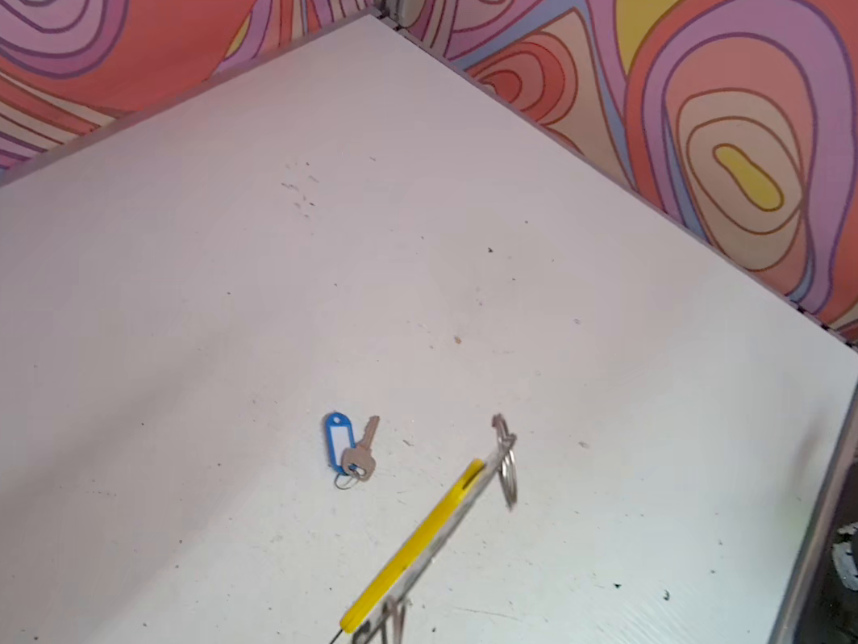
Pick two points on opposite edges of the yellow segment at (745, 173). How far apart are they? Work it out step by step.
Physical size ≈ 9.4 cm
Edge pixels: (719, 144), (777, 208)
Size in the image = √((777 - 719)² + (208 - 144)²) = 86 px
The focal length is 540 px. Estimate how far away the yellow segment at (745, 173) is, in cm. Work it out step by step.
Depth = focal length × physical size / size in the image = 540 × 9.4 / 86 = 59.0 cm
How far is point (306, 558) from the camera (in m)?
0.38
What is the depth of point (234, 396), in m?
0.42
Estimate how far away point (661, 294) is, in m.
0.56
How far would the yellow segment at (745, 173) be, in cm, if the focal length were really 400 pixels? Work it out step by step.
Depth = focal length × physical size / size in the image = 400 × 9.4 / 86 = 43.7 cm
